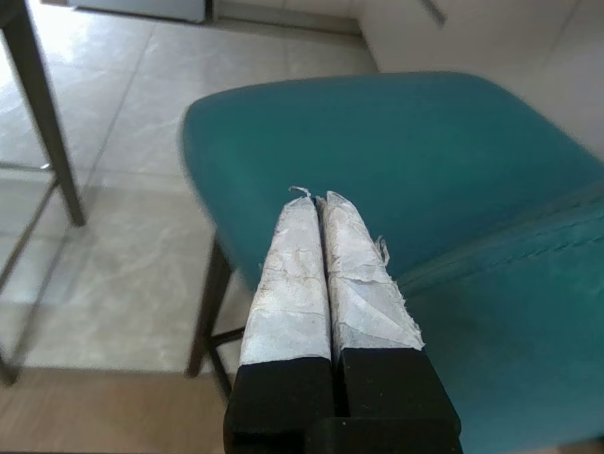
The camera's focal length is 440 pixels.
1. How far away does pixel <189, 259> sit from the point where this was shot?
1.07 meters
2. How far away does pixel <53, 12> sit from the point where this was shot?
1.86 meters
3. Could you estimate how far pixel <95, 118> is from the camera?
1.40 meters
